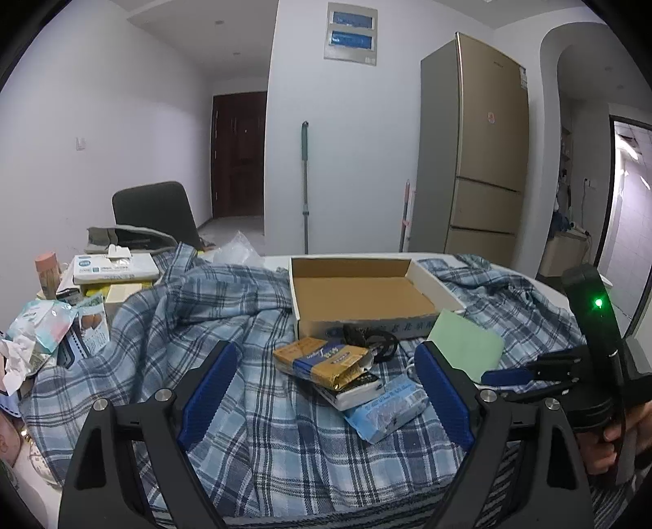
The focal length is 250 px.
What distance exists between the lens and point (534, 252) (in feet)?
4.242

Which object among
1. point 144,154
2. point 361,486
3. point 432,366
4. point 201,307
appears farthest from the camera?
point 144,154

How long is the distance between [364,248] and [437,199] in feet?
1.889

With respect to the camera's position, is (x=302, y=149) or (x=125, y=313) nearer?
(x=125, y=313)

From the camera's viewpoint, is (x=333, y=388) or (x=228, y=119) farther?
(x=228, y=119)

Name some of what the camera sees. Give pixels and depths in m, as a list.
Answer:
- blue plaid cloth (228, 325): 0.289 m

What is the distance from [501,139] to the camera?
88.5 centimetres

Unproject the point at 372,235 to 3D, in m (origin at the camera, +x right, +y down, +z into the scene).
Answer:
(0.296, -0.248, 1.564)

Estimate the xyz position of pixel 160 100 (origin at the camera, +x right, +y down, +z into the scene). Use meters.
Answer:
(-1.684, -1.778, 1.659)

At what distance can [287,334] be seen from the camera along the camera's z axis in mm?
306

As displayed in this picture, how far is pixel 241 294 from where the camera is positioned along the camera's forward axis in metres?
0.336

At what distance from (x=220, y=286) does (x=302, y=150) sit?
1.218 meters

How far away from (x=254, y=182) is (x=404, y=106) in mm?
2996

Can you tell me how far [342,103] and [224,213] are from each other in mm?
3232

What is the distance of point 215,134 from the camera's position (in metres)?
3.314

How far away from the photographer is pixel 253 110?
3.218 meters

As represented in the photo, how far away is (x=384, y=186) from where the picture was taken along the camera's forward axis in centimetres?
144.6

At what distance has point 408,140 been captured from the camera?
52.37 inches
